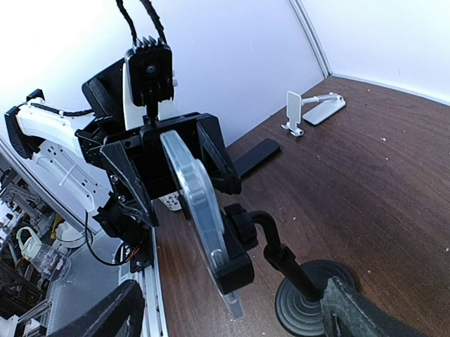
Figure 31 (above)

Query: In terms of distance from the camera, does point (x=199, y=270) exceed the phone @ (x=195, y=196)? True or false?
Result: True
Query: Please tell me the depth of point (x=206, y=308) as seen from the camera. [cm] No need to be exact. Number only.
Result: 34
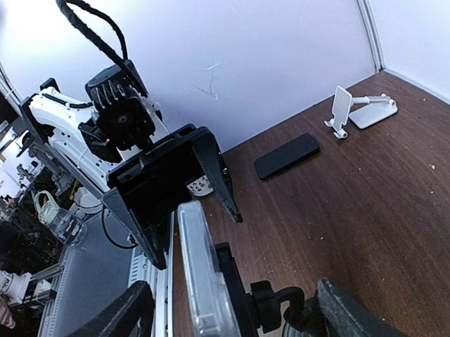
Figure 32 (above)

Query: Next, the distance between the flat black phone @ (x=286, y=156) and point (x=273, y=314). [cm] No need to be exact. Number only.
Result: 42
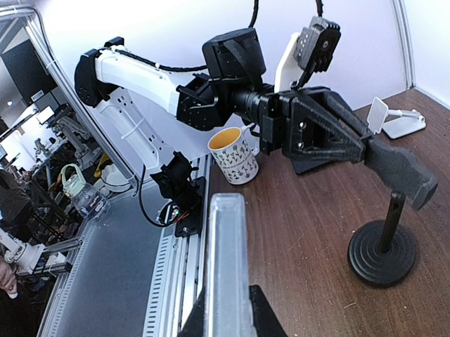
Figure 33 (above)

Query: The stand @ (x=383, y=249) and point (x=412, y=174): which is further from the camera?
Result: stand @ (x=383, y=249)
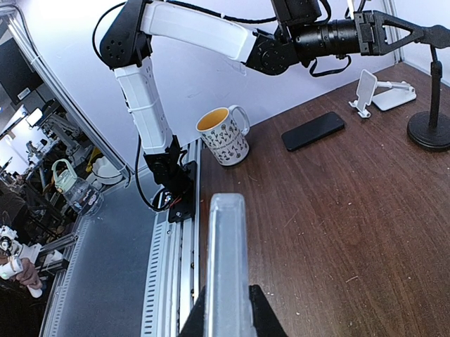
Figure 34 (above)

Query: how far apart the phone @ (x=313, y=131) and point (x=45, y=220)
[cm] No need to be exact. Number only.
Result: 370
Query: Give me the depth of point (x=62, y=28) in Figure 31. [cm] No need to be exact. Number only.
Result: 46
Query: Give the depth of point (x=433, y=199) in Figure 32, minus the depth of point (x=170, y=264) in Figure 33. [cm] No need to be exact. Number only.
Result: -20
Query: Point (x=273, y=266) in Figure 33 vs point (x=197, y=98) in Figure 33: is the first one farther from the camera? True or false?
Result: True
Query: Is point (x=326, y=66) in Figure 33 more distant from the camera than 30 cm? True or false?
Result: False
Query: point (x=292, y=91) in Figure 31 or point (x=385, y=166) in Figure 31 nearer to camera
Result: point (x=385, y=166) in Figure 31
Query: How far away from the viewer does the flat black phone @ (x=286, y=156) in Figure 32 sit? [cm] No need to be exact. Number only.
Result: 51
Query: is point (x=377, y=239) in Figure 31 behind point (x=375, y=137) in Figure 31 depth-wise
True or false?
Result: False
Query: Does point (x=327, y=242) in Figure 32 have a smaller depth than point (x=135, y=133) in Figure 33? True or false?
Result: True
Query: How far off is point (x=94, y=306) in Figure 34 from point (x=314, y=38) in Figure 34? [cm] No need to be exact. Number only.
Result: 71
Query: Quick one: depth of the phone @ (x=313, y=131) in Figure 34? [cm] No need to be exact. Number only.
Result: 51
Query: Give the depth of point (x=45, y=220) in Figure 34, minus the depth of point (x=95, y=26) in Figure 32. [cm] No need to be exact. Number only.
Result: 225
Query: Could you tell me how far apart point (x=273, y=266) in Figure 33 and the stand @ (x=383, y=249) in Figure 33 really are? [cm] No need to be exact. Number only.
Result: 19
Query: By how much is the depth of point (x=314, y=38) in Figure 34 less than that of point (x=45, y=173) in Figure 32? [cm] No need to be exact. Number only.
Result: 277
